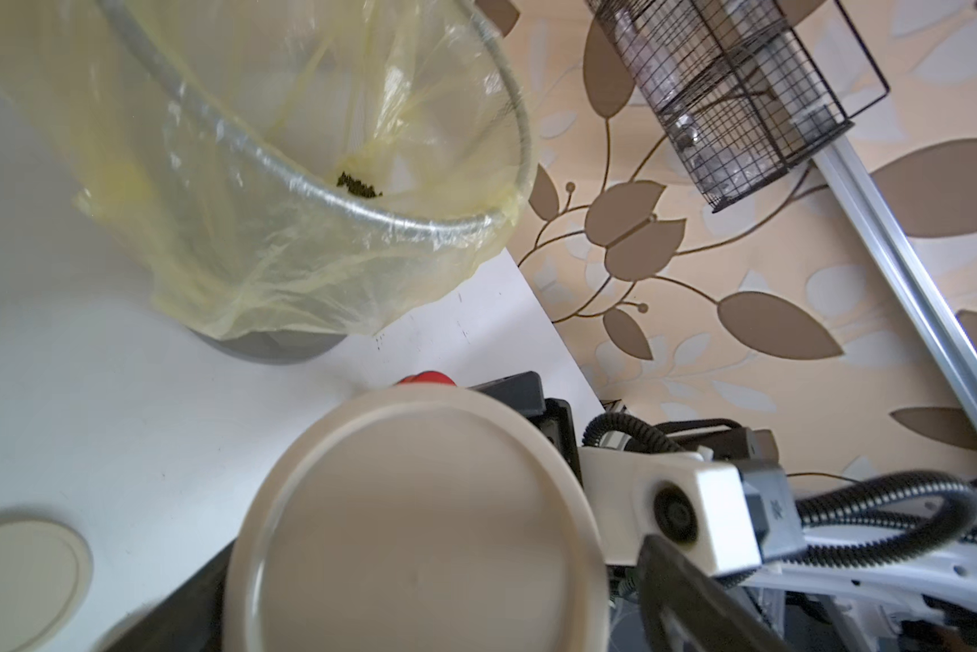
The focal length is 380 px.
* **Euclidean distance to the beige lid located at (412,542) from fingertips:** 0.8in.
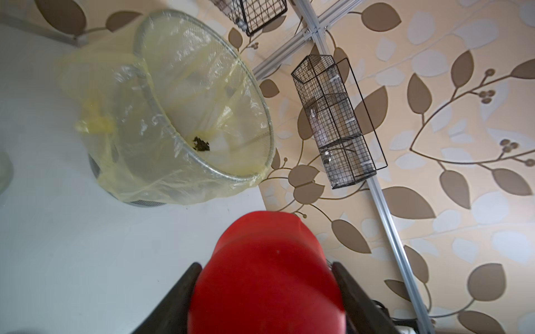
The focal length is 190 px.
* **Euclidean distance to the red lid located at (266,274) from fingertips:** 1.0in.
